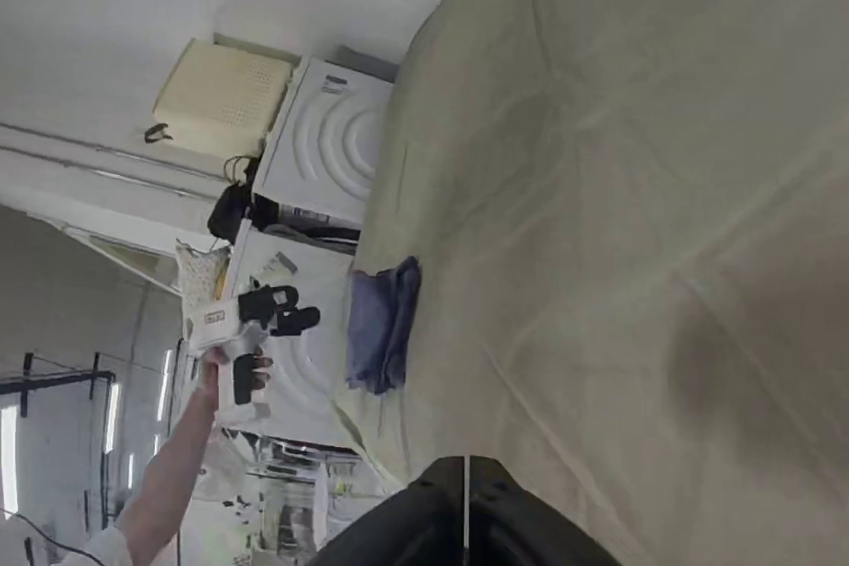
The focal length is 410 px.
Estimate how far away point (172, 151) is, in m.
1.642
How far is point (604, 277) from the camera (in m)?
0.204
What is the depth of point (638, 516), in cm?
14.5
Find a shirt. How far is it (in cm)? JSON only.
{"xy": [383, 322], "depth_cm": 49.5}
